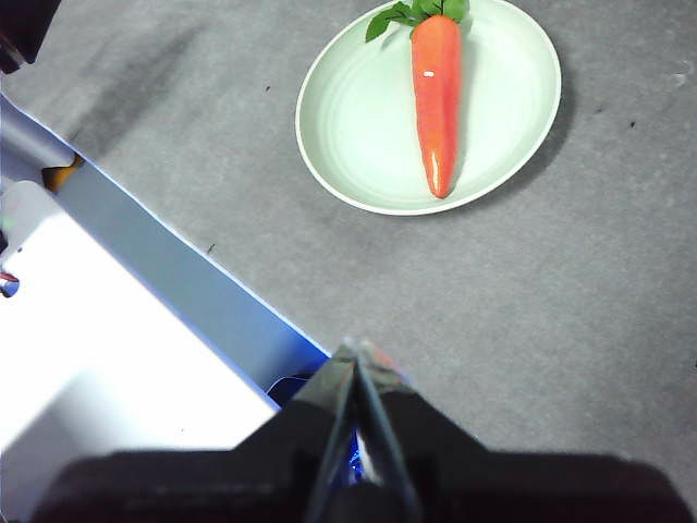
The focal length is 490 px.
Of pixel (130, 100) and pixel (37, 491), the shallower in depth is pixel (37, 491).
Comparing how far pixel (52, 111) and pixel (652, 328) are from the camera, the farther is pixel (52, 111).
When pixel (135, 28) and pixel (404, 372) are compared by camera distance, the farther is pixel (135, 28).
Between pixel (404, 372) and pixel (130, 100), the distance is 0.383 meters.
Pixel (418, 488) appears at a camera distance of 0.068 meters.
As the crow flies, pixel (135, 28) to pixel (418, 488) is 0.591 meters.
